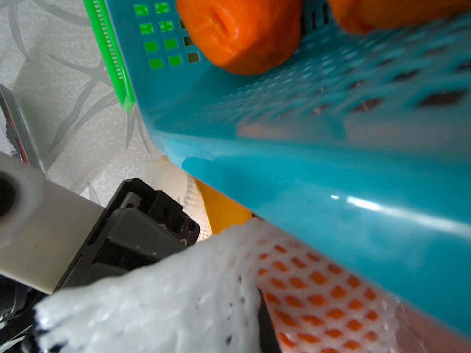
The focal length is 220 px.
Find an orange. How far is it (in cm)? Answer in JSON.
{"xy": [240, 16], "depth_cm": 10.5}
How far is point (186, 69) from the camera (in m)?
0.16
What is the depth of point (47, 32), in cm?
59.4
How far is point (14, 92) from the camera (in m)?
0.58
